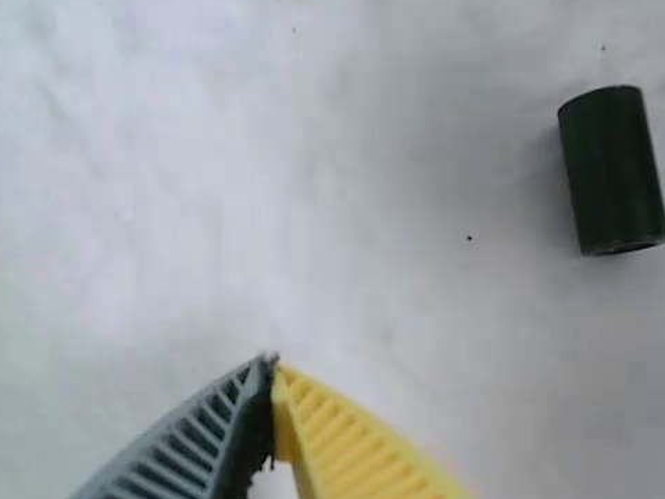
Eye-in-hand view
distance from camera to the loose sleeve at column 612, row 168?
approx. 0.142 meters
What depth would a depth sensor at the camera report for the point at column 651, row 231?
approx. 0.139 meters
For the point at column 493, row 369 and the point at column 250, row 34, whose distance to the camera is larger?
the point at column 250, row 34
Less than 0.1 meters from the camera: is that where the point at column 125, row 305 is? Yes or no?
no
What's the depth of the point at column 512, row 148 in this frame?
approx. 0.160 meters
What distance separates the loose sleeve at column 612, row 168 from the point at column 512, row 148?
approx. 0.026 meters
